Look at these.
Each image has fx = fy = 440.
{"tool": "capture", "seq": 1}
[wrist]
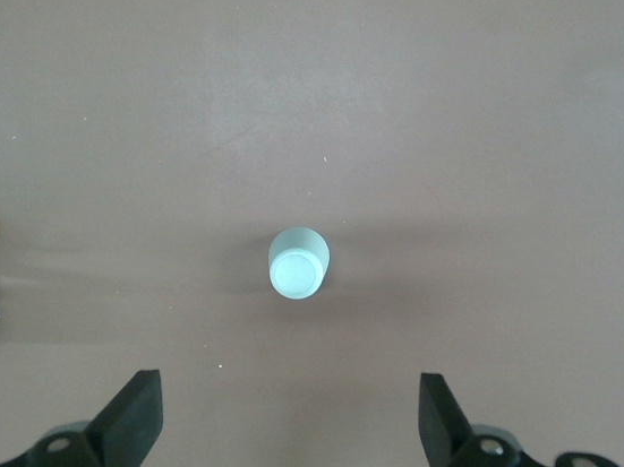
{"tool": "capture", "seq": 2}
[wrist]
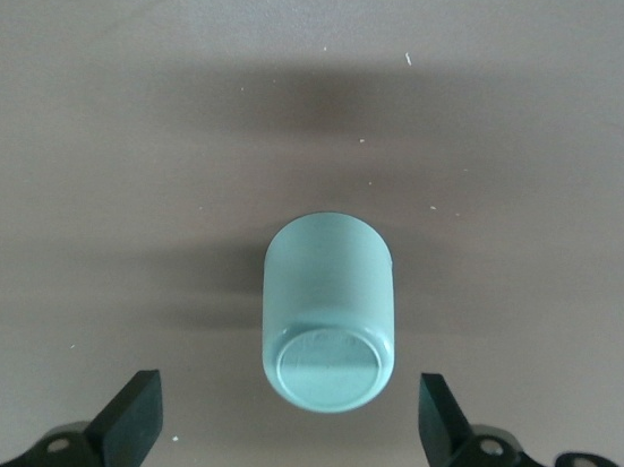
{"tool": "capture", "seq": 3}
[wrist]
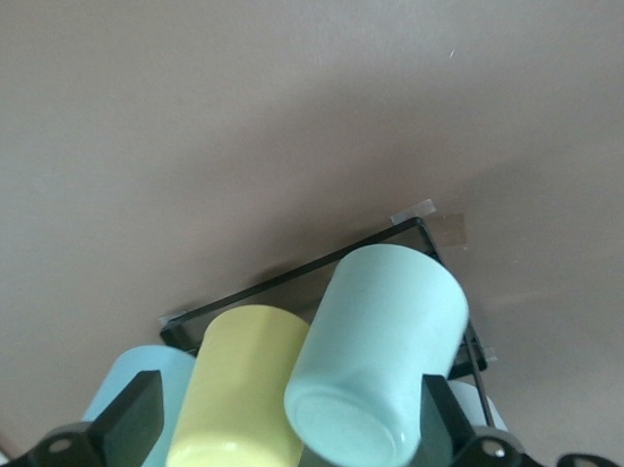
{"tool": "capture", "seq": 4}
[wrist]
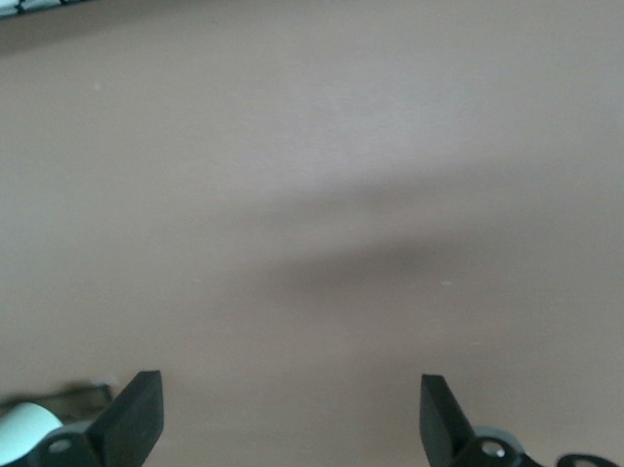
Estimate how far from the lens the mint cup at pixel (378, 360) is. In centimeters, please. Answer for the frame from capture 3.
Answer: 17.6cm
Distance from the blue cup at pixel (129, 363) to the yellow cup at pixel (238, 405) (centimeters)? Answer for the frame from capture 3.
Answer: 9.7cm
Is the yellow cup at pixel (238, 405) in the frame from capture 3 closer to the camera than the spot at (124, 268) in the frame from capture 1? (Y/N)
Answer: Y
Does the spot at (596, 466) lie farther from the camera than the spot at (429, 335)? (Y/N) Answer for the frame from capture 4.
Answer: N
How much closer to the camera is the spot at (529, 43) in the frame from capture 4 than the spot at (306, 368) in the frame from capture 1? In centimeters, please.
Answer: 13.6cm
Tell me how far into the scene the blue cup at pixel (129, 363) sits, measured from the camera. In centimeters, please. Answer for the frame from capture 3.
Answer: 25.6cm
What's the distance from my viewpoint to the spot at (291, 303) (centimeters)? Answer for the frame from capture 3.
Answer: 33.7cm
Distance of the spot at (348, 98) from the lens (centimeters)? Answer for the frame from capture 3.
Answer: 27.7cm
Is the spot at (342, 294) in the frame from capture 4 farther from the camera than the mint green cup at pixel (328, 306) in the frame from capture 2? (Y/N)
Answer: Y
